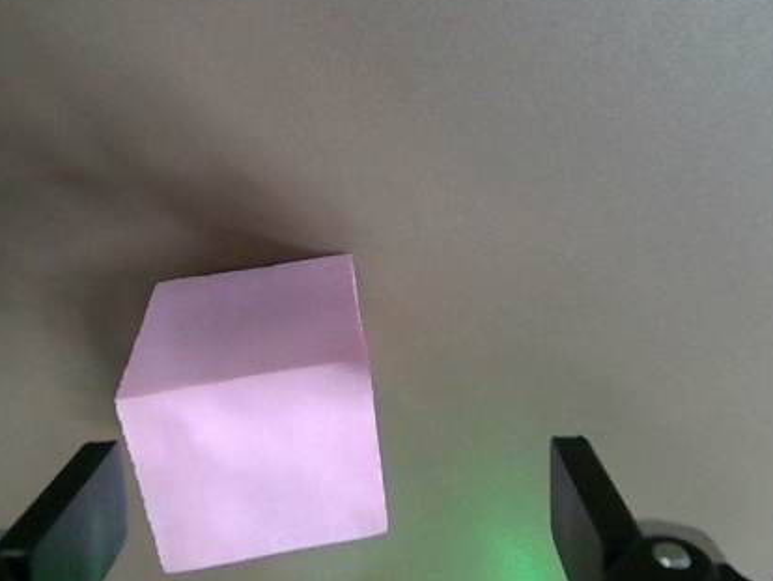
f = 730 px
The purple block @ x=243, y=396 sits 0.029 meters from the gripper's fingertips.
